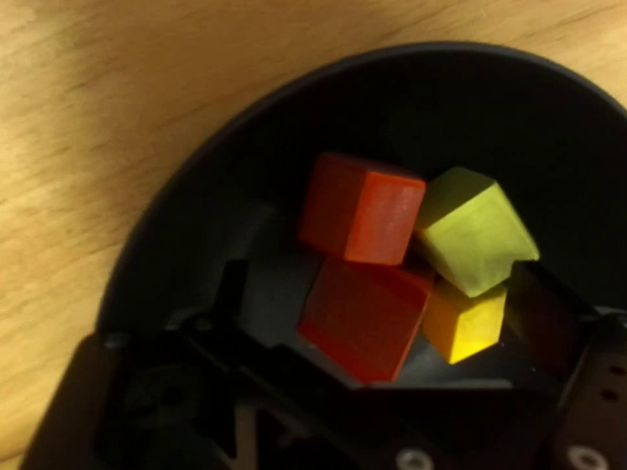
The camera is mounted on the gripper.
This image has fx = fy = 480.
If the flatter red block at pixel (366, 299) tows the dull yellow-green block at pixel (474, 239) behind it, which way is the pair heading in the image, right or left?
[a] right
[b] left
[b] left
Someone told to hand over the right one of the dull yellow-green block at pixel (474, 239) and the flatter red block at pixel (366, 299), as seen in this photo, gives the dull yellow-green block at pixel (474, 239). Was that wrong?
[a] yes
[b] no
[b] no
